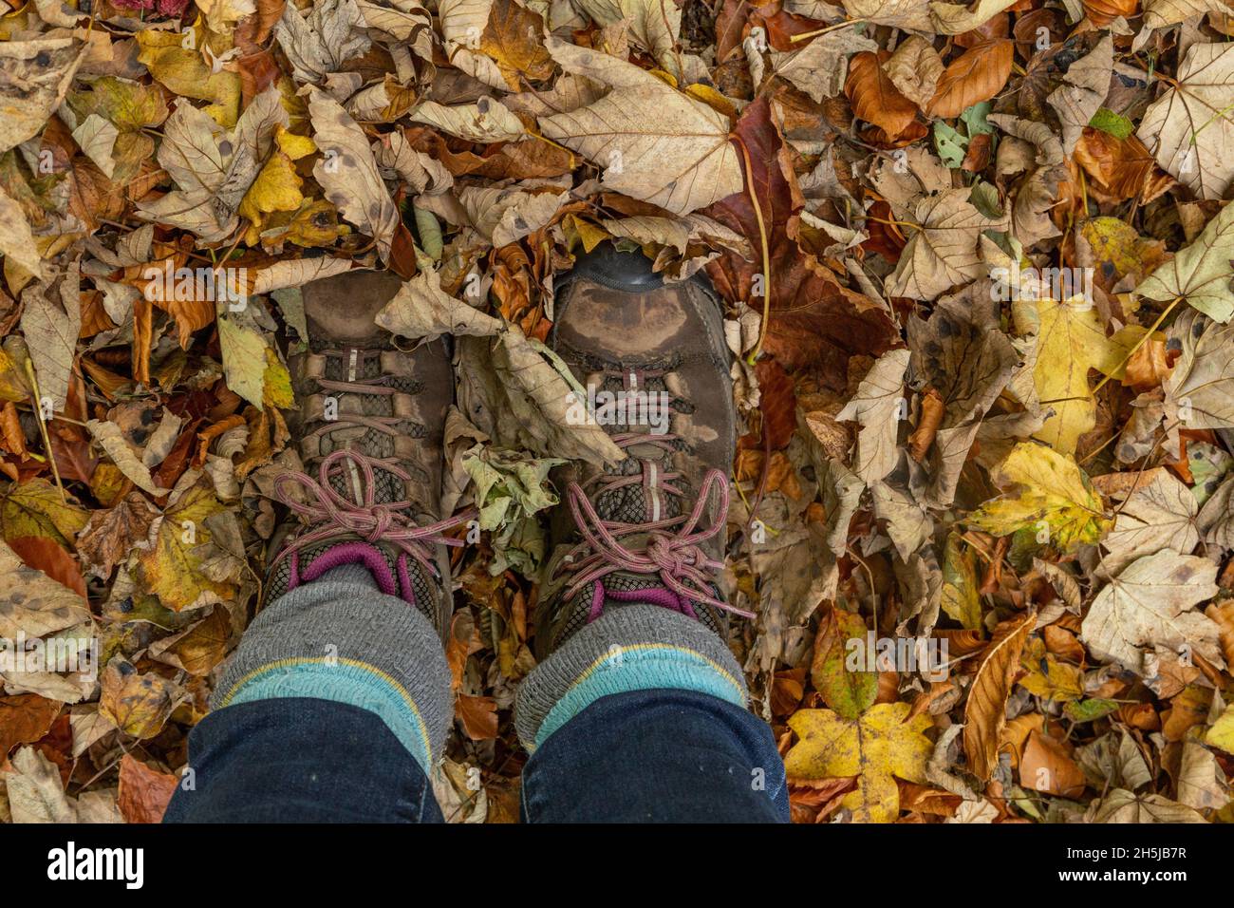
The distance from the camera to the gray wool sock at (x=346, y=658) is 55.0 centimetres.
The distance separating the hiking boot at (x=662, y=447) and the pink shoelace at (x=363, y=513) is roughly 18.1 centimetres.
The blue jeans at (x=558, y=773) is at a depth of 53.6 centimetres.
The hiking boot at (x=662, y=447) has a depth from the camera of 70.4 centimetres.
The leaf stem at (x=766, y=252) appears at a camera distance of 67.3 centimetres.
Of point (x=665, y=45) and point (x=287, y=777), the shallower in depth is point (x=287, y=777).
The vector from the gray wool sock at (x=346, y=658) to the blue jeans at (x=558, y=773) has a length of 11.4 centimetres.
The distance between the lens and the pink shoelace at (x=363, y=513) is 66.0 centimetres.
